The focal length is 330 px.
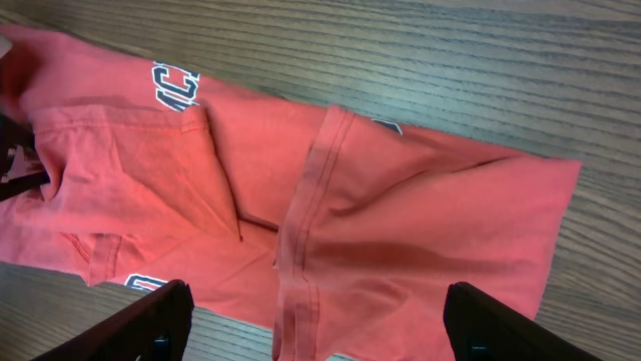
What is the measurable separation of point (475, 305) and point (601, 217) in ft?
0.761

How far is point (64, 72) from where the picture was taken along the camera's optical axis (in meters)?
0.288

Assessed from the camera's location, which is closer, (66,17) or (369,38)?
(369,38)

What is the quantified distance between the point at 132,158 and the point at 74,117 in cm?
6.4

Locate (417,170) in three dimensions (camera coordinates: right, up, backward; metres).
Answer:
(0.074, 0.006, -0.242)

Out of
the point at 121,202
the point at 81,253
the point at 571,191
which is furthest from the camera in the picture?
the point at 81,253

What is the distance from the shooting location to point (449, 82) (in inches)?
9.66

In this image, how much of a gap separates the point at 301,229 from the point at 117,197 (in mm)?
154

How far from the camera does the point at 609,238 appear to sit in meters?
0.236

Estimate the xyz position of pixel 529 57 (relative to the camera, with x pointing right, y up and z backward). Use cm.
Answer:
(15.4, 8.9, -23.5)

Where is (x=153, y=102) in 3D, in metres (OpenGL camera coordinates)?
(-0.140, 0.065, -0.275)

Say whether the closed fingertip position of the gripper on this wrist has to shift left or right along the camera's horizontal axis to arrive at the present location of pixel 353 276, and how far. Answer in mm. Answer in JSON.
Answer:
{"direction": "right", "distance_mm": 27}

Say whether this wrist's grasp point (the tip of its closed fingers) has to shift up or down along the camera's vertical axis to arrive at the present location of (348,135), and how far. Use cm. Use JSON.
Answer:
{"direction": "up", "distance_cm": 6.7}

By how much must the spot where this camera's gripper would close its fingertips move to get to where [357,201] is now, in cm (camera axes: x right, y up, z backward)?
(3.0, 1.8, -15.5)

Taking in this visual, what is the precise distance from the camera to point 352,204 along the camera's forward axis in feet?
0.819

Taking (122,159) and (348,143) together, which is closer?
(348,143)

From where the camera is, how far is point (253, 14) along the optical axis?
0.266m

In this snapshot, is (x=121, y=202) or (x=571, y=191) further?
(x=121, y=202)

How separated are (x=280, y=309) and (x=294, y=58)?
203 mm

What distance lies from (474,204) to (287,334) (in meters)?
0.175

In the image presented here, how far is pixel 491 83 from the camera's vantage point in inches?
9.47

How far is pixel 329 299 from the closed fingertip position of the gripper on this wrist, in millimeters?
169

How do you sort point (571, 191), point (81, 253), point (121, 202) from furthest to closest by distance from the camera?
point (81, 253)
point (121, 202)
point (571, 191)

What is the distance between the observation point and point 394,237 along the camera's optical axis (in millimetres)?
243

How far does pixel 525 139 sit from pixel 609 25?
93mm

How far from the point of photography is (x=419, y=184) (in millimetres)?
236

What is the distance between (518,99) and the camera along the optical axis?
9.38 inches
